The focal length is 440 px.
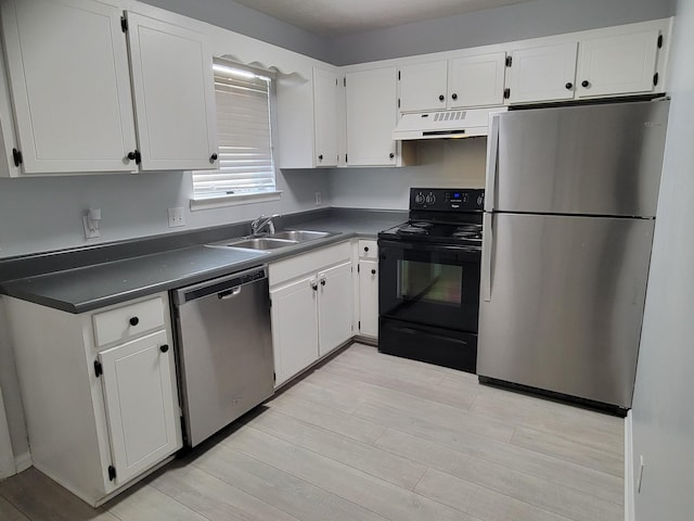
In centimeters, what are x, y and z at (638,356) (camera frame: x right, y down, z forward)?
(159, 52, 239)

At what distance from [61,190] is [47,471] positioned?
1330 mm

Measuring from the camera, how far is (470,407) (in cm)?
260

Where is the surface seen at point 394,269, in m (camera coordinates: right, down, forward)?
(0.34, 0.07, 3.19)

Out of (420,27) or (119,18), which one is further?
(420,27)

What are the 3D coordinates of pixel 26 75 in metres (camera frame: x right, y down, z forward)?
(-1.22, -0.70, 1.67)

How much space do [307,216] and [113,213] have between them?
5.61 ft

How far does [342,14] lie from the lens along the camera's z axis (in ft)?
10.6

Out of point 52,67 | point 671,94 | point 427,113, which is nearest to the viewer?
point 52,67

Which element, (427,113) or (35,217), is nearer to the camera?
(35,217)

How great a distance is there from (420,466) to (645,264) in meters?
1.57

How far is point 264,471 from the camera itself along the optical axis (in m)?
2.08

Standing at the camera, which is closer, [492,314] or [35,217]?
[35,217]

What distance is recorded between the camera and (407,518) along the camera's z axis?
179cm

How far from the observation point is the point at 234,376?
92.0 inches

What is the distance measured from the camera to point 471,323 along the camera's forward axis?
2938 mm

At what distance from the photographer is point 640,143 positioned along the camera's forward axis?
2.22 meters

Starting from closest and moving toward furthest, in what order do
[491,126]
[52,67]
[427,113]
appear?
[52,67] < [491,126] < [427,113]

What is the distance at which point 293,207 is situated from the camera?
12.1 ft

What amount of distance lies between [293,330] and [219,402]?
26.8 inches

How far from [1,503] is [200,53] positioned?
7.55ft

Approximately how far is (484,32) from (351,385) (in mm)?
2727

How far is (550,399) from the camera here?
8.80 feet
